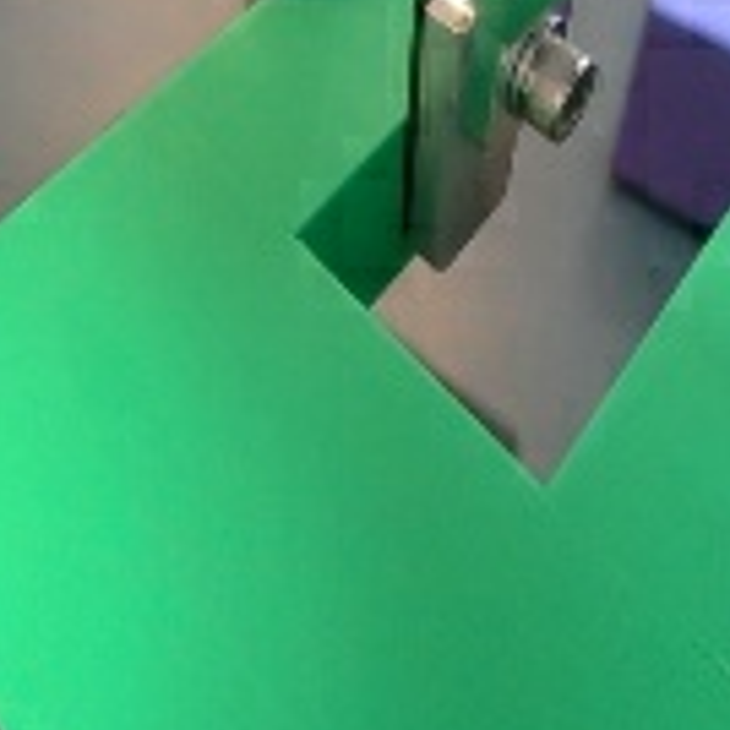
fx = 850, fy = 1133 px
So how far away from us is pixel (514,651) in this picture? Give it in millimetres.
95 millimetres
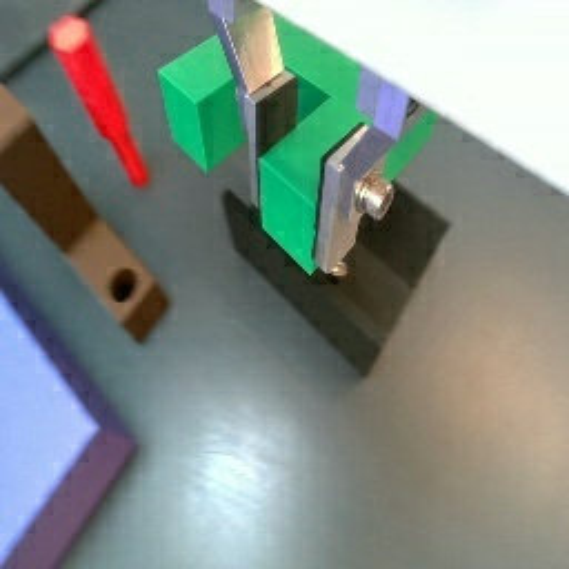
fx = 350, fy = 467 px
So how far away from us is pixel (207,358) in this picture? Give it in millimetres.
238 millimetres
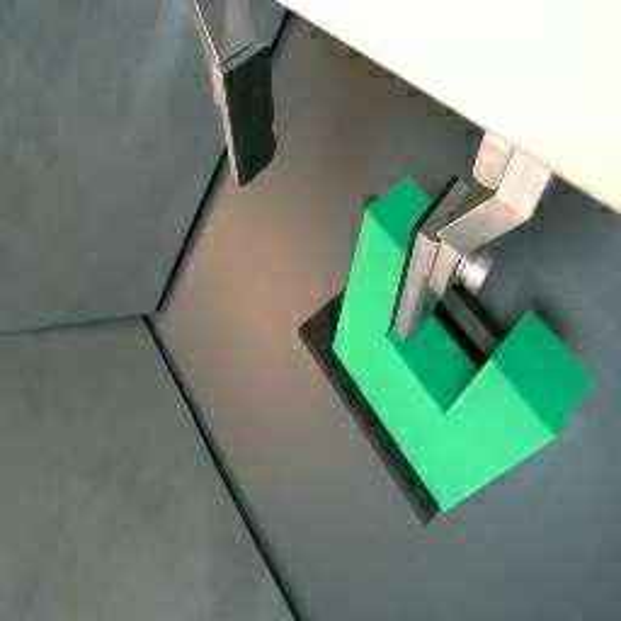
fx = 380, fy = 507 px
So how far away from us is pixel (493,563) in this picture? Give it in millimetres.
231 millimetres
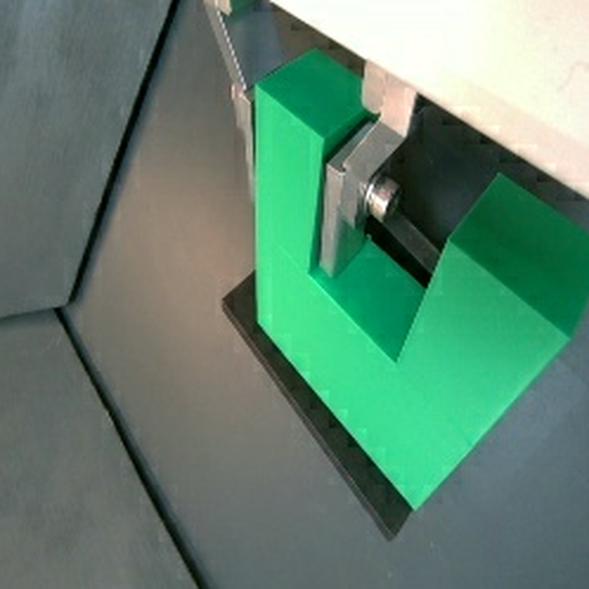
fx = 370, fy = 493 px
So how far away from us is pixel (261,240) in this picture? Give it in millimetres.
151 millimetres
